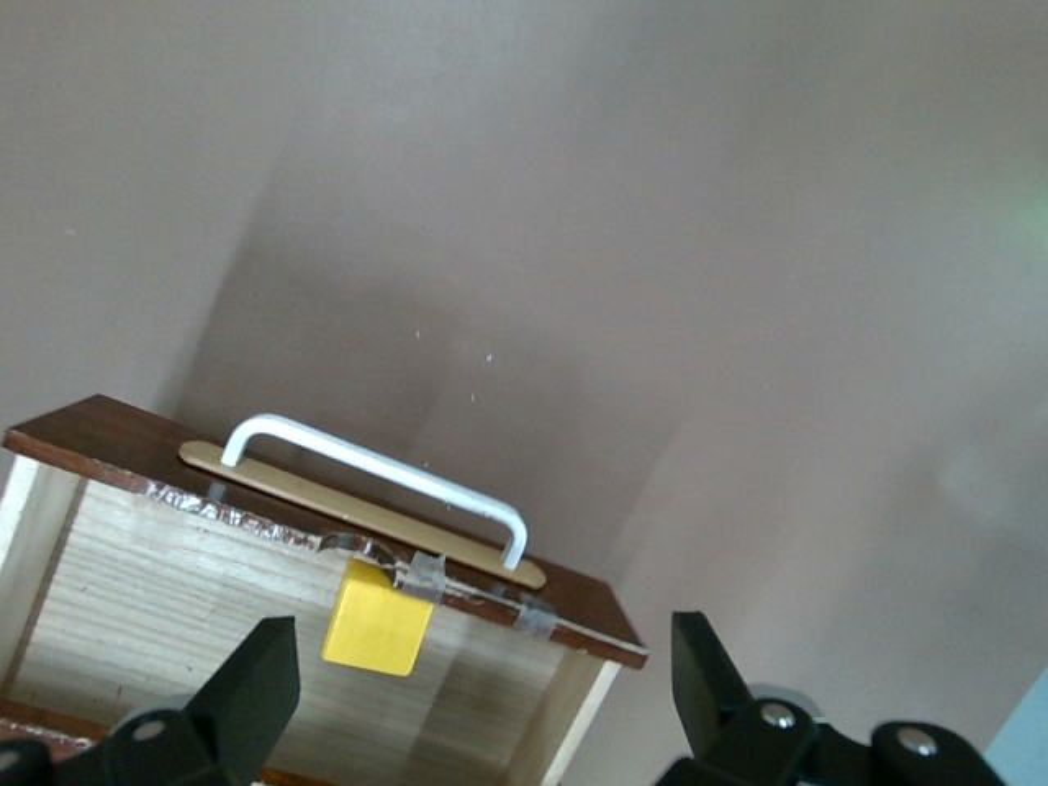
the yellow block, width 4.9 cm
What distance separates the yellow block near [377, 631] from the white U-shaped bar handle near [279, 426]? 11.8 cm
